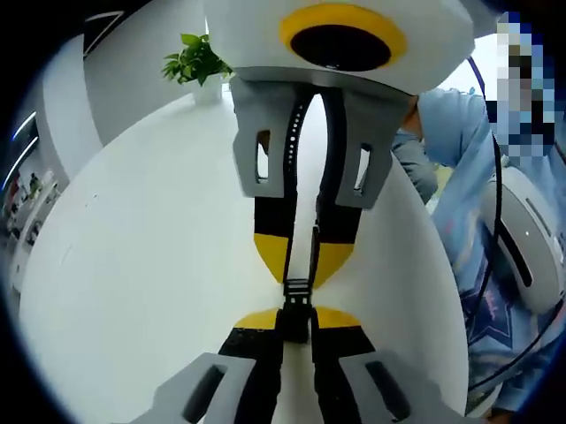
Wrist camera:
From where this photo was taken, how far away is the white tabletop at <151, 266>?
It's 5.7 in away.
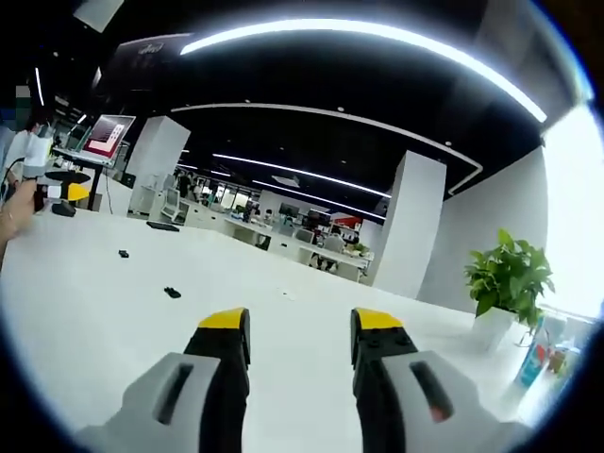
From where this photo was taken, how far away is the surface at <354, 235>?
It's 164.6 in away.
